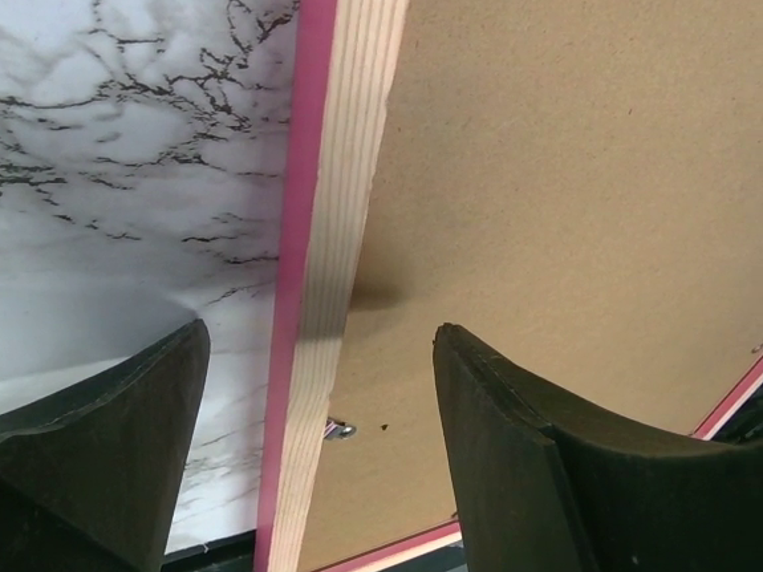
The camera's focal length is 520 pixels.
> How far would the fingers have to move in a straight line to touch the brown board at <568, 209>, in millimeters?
~94 mm
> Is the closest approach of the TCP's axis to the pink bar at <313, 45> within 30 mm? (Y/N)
N
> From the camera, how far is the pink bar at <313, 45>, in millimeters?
~106 mm
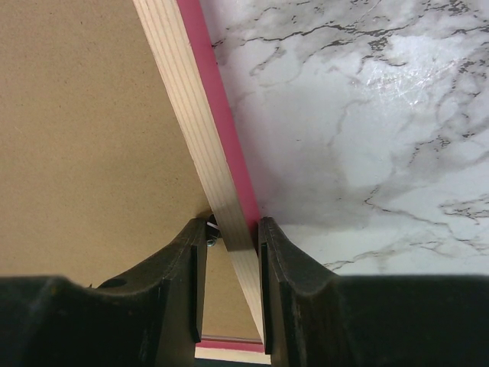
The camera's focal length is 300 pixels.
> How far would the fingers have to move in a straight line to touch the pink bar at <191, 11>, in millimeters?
~93 mm
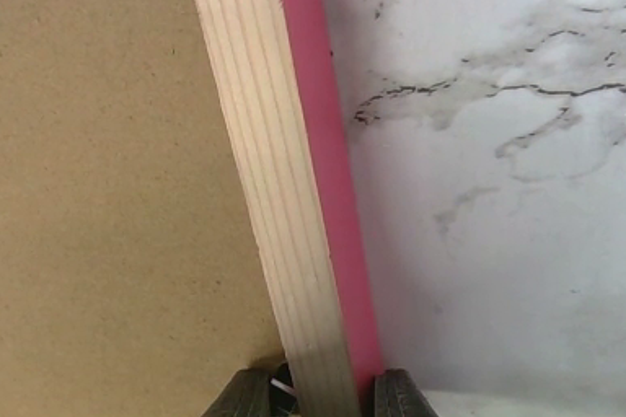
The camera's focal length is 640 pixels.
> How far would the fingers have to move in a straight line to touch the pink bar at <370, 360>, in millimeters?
~12 mm
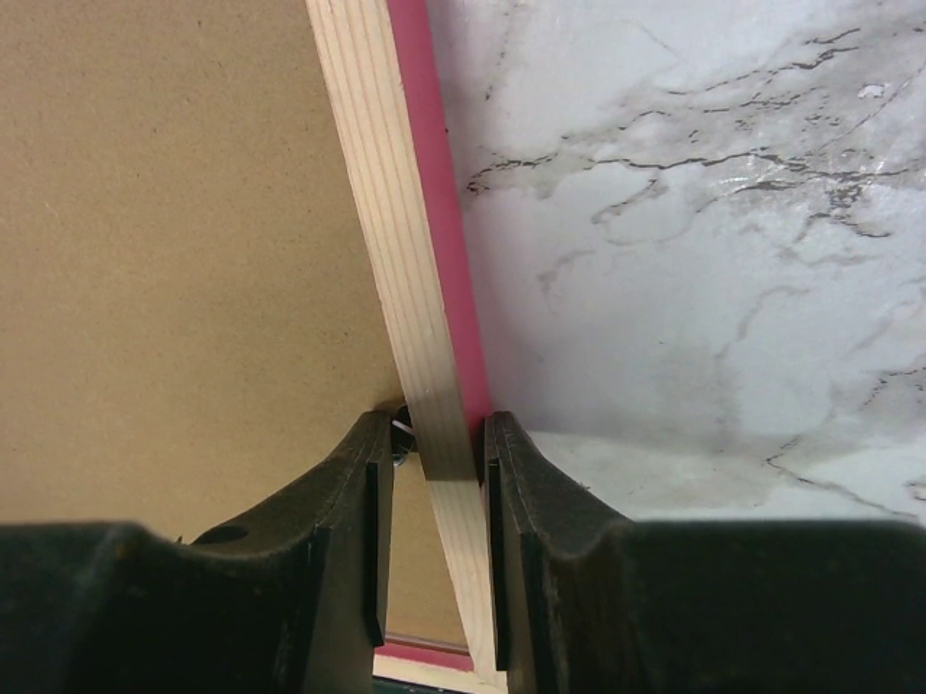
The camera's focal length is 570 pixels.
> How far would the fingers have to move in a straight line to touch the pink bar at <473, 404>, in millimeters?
~12 mm
